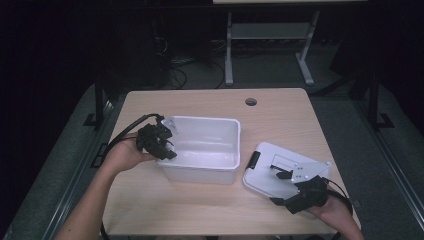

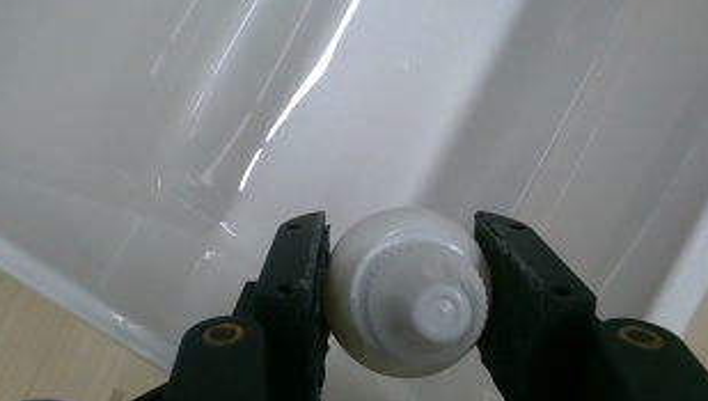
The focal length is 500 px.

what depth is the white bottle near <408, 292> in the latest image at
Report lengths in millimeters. approximately 82mm
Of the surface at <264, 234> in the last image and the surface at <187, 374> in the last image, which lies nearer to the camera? the surface at <187, 374> in the last image
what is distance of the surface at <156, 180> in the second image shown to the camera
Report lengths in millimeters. approximately 231mm
